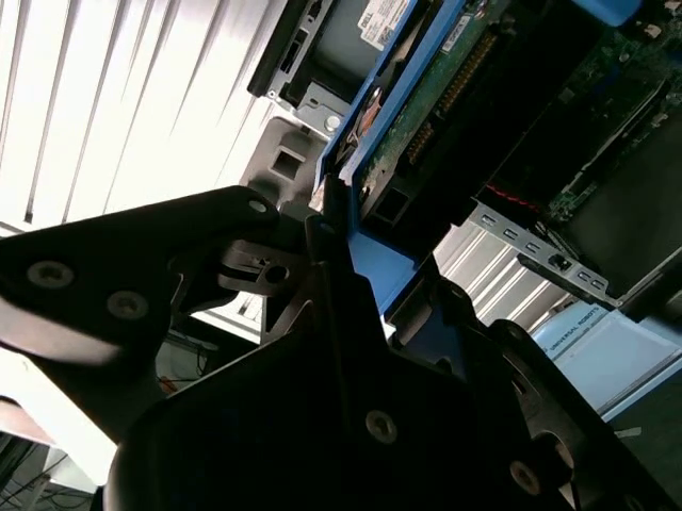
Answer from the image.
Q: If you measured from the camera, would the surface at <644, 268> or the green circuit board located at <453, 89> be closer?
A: The green circuit board located at <453, 89>.
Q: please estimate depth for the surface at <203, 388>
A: ~6.4 cm.
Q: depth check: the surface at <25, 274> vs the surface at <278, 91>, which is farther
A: The surface at <278, 91>.
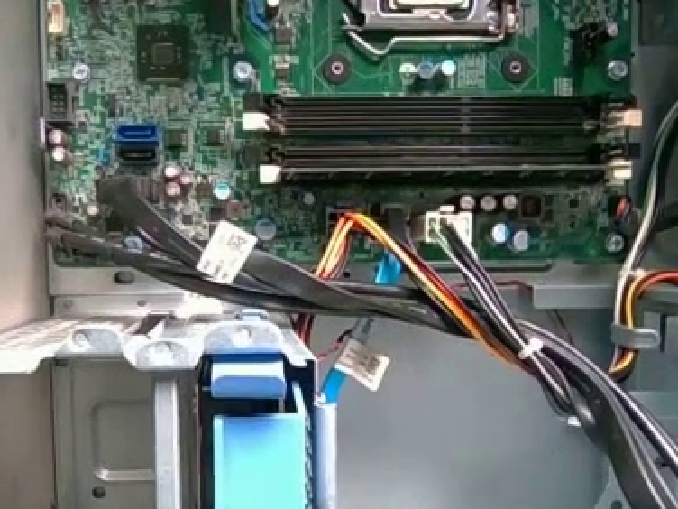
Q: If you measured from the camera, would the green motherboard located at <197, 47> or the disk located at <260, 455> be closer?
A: The disk.
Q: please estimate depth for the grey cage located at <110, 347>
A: ~15.2 cm.
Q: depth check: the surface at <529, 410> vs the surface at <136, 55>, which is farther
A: The surface at <529, 410>.
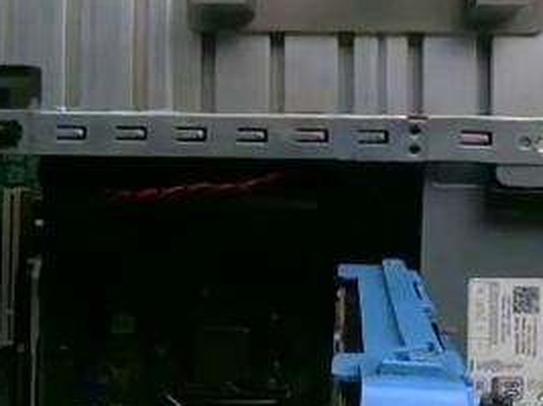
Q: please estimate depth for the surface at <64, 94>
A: ~47.3 cm.
